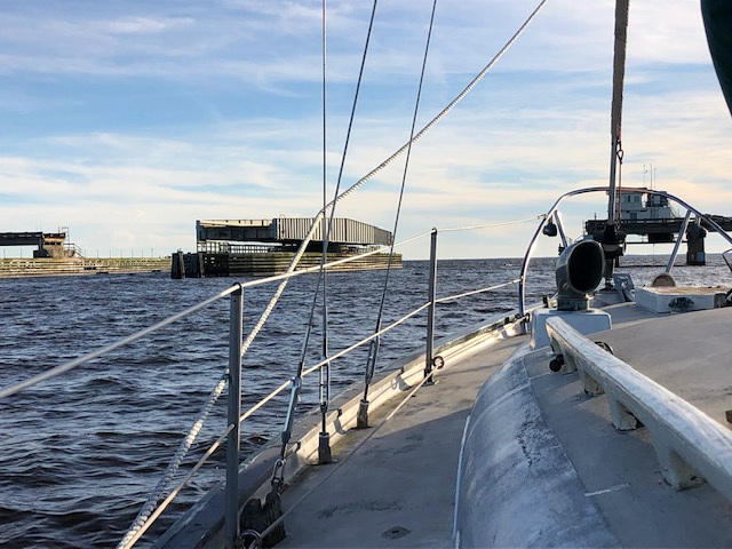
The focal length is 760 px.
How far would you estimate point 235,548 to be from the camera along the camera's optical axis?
2621mm

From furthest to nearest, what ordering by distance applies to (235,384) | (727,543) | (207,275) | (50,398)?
(207,275), (50,398), (235,384), (727,543)

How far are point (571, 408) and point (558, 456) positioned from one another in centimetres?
31

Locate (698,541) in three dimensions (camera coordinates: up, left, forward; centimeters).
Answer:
(-44, -54, 125)

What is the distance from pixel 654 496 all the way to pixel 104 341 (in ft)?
66.1

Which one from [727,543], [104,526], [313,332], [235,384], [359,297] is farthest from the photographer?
[359,297]

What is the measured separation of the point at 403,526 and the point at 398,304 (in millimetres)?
29448

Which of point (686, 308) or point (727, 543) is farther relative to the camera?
point (686, 308)

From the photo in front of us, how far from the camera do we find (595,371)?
1977mm

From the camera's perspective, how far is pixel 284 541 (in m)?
2.88

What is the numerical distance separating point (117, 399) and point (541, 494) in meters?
9.87

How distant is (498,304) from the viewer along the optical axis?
26578 mm

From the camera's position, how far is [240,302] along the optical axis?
2381mm

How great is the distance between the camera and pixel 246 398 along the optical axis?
1021cm

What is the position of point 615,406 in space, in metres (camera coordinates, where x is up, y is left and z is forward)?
(-0.31, -0.59, 1.81)

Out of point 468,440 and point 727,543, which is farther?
point 468,440

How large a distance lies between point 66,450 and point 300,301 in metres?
28.4

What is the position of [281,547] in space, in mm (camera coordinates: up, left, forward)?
(-1011, 312, 2830)

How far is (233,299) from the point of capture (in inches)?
93.0

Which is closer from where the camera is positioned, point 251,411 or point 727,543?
point 727,543

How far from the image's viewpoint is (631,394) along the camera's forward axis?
1.63m

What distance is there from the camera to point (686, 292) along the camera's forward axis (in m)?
6.79

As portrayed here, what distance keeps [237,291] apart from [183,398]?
8.78 metres
